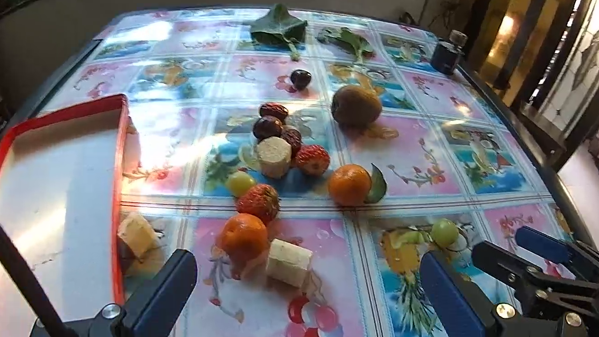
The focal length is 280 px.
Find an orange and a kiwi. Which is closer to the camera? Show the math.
Orange: pixel (350, 183), depth ≈ 22.1 cm
Kiwi: pixel (355, 106), depth ≈ 29.1 cm
Comparison: 22.1 < 29.1
Closer to the camera: orange
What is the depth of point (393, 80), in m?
0.419
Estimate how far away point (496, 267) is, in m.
0.127
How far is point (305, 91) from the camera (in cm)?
35.2
